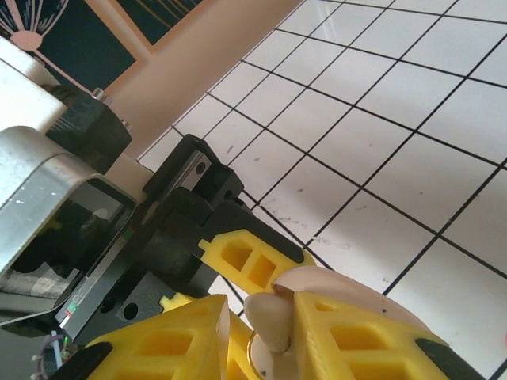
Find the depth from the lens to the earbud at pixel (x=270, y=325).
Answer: 9.5 cm
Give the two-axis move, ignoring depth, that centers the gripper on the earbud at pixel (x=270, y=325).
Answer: right by 0.3 cm, down by 0.7 cm
